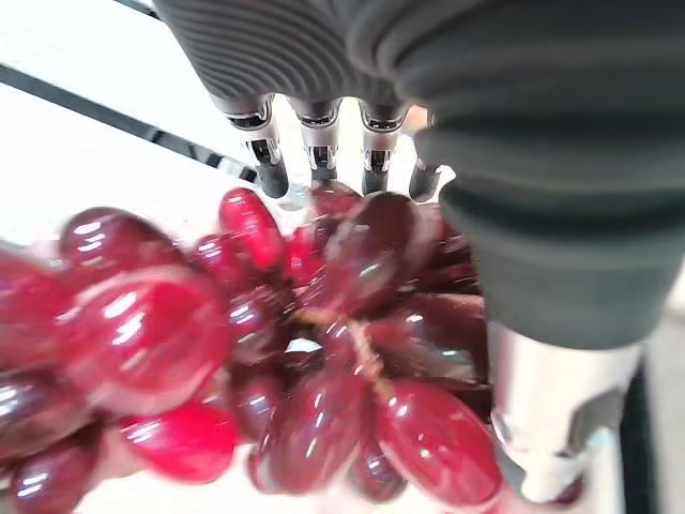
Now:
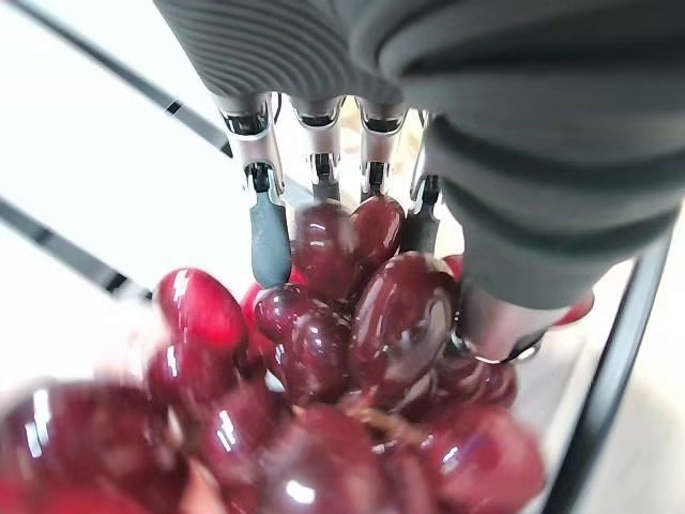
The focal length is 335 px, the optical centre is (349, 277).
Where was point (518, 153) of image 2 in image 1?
on the gripper
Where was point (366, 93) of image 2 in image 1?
on the gripper
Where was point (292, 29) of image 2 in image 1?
on the gripper
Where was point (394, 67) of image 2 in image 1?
on the gripper
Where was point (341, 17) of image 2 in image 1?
on the gripper
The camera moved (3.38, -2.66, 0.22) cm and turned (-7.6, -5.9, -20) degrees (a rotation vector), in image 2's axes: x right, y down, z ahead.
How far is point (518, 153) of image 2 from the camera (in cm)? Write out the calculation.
Match in image 1: it moves with the camera, so can't triangulate
Depth by eye: about 5.0 cm
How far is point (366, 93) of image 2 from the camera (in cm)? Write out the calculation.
Match in image 1: it moves with the camera, so can't triangulate
Depth by eye: about 7.8 cm
